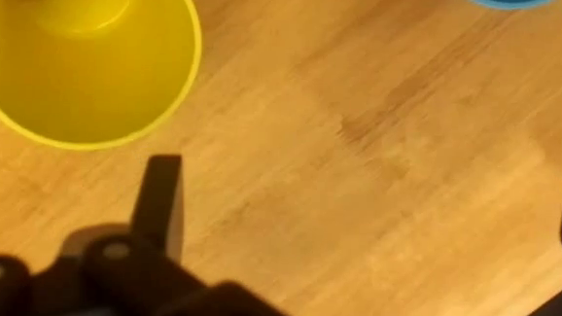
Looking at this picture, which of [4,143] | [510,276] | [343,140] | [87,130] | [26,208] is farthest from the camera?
[510,276]

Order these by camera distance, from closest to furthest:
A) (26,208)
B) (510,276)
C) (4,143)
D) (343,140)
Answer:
(4,143), (26,208), (343,140), (510,276)

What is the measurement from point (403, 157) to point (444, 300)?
12.2cm

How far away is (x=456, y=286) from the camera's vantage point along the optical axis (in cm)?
47.2

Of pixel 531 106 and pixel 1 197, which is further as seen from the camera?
pixel 531 106

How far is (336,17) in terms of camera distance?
1.140 ft

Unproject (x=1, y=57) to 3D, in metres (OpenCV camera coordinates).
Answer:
(-0.103, -0.037, 0.255)

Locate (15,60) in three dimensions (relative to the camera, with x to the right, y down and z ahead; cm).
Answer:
(-10.2, -3.7, 26.6)

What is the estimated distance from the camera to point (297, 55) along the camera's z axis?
0.35 meters

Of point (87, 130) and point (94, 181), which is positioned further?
point (94, 181)

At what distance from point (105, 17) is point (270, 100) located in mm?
94

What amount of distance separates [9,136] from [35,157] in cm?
1.7

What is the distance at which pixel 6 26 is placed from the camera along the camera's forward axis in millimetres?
272

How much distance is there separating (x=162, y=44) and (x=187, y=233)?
0.14m

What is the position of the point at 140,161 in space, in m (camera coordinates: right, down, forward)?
(-0.071, 0.002, 0.358)

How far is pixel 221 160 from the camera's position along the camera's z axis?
1.220 ft

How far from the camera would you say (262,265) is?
0.42 meters

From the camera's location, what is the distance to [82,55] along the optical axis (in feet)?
0.99

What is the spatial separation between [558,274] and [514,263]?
0.04 metres

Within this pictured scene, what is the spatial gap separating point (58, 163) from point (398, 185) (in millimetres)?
189

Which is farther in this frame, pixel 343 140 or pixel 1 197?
pixel 343 140

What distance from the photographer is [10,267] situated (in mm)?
109

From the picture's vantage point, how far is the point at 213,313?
0.308 feet
